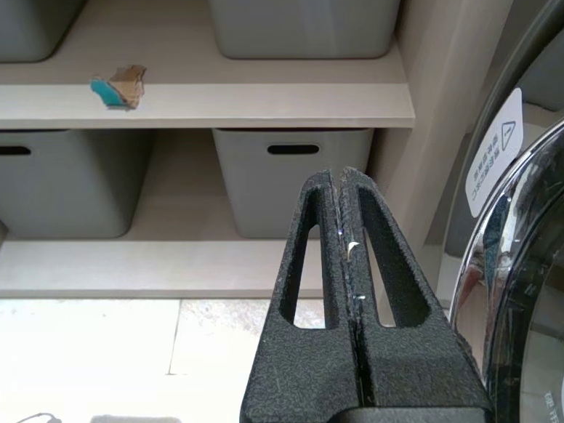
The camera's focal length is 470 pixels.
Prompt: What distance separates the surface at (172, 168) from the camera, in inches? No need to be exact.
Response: 42

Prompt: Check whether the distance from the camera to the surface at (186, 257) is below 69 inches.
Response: Yes

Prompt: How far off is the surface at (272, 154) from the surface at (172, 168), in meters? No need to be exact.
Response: 0.40

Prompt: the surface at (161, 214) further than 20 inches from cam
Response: Yes

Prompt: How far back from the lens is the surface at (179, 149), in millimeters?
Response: 1098

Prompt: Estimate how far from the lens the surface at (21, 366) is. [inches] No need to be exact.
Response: 33

